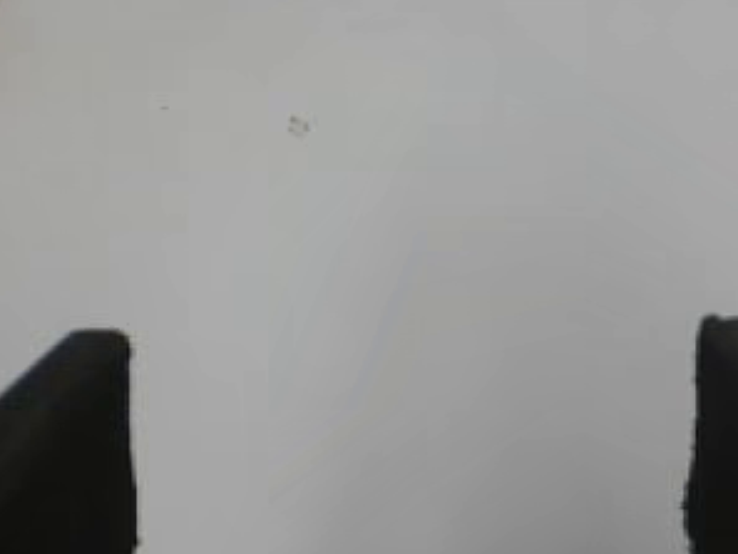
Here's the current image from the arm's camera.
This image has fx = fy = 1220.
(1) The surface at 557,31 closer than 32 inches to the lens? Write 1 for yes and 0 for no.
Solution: 1
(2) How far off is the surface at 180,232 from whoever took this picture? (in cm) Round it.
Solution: About 40 centimetres.
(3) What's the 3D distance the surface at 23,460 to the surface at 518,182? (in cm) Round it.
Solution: About 34 centimetres.
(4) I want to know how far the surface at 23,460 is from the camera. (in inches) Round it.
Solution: About 4 inches.
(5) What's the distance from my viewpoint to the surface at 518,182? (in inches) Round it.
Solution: About 17 inches.
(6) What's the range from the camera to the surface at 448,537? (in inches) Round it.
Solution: About 14 inches.
